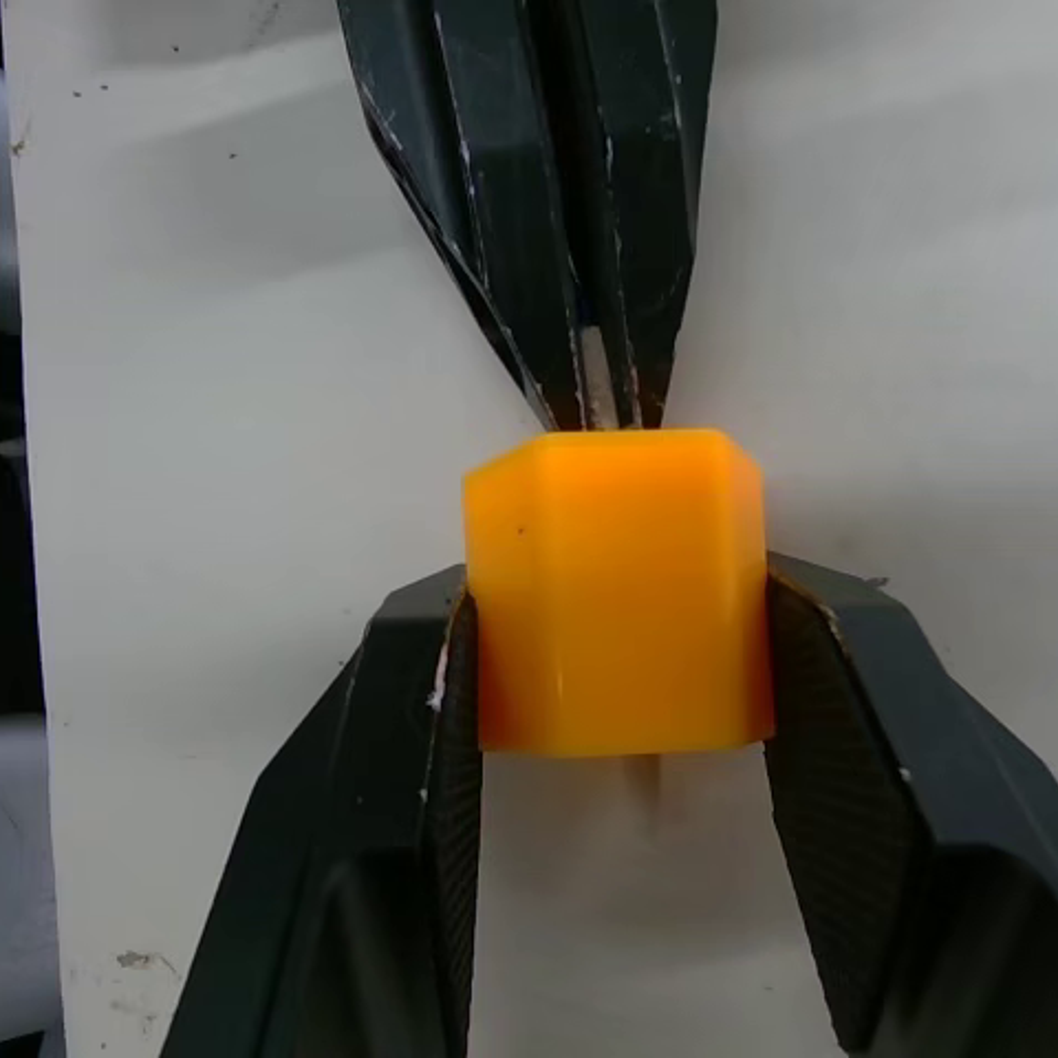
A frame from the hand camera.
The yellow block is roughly 2.8 centimeters across.
